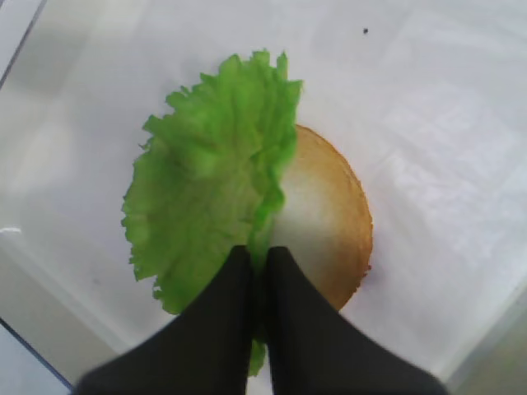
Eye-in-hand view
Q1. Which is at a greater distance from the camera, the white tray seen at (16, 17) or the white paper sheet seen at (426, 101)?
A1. the white tray

